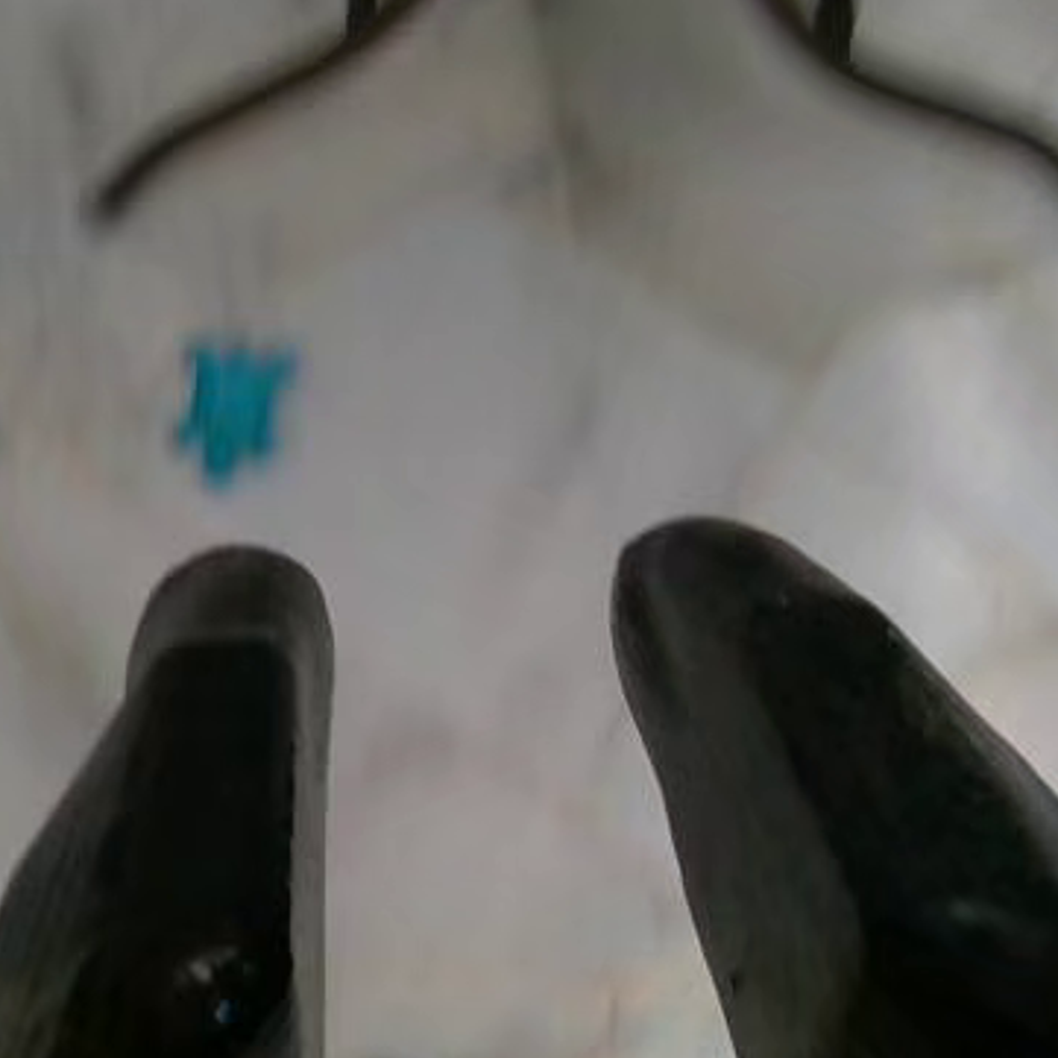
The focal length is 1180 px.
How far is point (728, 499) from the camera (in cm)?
68.7
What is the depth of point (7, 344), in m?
0.768
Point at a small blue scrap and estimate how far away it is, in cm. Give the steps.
Pixel: (238, 382)
Edge pixels: (222, 486), (245, 344)
Apparent size = √((245 - 222)² + (486 - 344)²) = 144 px
Actual size ≈ 9.0 cm
Depth = focal length · actual size / apparent size = 1180 · 9.0 / 144 = 73.8 cm
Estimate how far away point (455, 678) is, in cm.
68.2
